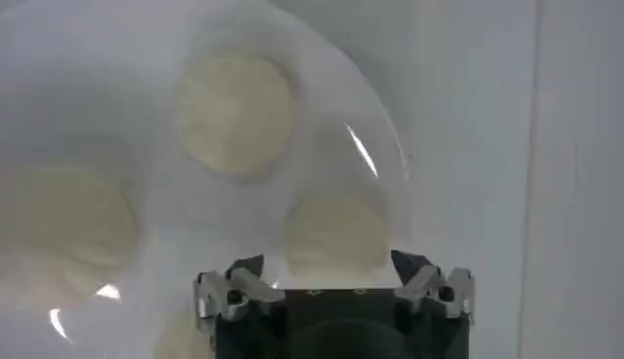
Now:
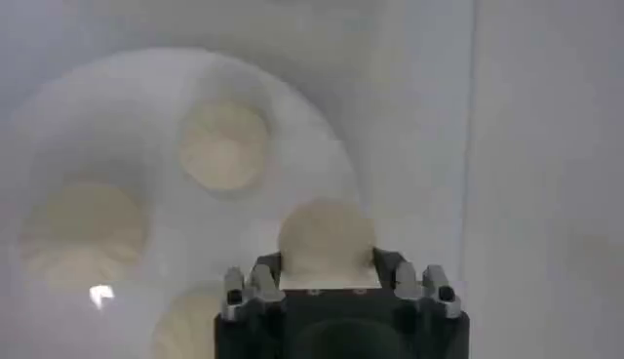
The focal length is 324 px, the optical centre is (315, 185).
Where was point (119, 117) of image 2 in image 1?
[97, 80]
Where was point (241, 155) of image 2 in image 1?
[257, 129]
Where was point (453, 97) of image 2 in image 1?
[513, 56]
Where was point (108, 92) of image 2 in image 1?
[81, 45]
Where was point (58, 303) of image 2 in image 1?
[27, 324]
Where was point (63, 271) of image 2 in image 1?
[33, 283]
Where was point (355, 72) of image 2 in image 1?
[396, 24]
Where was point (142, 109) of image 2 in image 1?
[128, 70]
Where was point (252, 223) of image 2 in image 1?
[273, 216]
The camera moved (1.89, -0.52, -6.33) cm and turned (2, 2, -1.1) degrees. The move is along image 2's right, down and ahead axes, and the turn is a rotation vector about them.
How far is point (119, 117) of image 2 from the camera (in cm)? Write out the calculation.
In image 1: (97, 80)
Lens distortion: small
Corrected for the turn = (97, 80) rotated by (-2, -2, 1.1) degrees = (85, 86)
Shift in x = 85 - 119 = -34 px
Pixels from centre = 85 - 315 = -230 px
Depth = (focal length * move right - pixels from centre * move ahead) / shift = (324 * 1.89 - (-230) * (-6.33)) / (-34) = (612.36 - 1455.9) / (-34) = -843.54 / (-34) = 24.8 cm
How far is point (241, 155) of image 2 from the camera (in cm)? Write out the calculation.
In image 1: (257, 129)
Lens distortion: small
Corrected for the turn = (257, 129) rotated by (-2, -2, 1.1) degrees = (247, 139)
Shift in y = 139 - 155 = -16 px
Pixels from centre = 139 - 185 = -46 px
Depth = (focal length * move down - pixels from centre * move ahead) / shift = (324 * (-0.52) - (-46) * (-6.33)) / (-16) = (-168.48 - 291.18) / (-16) = -459.66 / (-16) = 28.7 cm
